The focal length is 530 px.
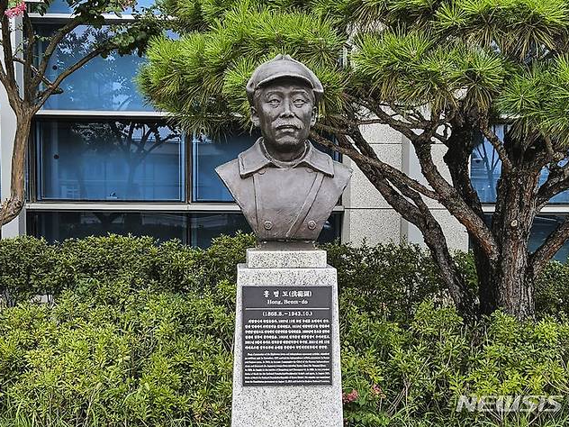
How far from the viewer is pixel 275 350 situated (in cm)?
302

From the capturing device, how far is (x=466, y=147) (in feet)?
15.7

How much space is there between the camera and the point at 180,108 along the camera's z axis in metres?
4.15

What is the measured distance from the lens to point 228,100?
350cm

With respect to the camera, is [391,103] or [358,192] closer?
[391,103]

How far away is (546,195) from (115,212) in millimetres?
5516

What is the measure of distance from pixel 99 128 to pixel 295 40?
5.12m

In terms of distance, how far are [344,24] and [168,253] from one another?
3359 millimetres

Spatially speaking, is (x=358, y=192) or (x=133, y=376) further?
(x=358, y=192)

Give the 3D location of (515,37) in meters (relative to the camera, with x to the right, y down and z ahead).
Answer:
(1.33, -1.01, 3.03)

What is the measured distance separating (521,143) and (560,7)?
4.75 ft

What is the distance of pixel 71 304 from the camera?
4.62 metres

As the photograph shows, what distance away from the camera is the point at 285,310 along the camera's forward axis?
302 cm

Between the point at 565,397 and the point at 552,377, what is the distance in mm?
293

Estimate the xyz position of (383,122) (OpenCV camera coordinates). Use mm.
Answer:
(740, -686, 3947)

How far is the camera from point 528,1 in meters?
2.85

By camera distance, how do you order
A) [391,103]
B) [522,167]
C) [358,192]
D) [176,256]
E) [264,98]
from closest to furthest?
[264,98]
[391,103]
[522,167]
[176,256]
[358,192]

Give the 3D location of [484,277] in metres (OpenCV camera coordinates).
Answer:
(1.80, 0.57, 4.73)

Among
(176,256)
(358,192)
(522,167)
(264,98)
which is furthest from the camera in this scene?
(358,192)

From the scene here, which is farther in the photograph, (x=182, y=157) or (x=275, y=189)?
(x=182, y=157)

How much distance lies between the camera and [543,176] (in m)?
7.13

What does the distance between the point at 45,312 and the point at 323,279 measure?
2810 mm

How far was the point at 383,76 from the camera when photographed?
3081mm
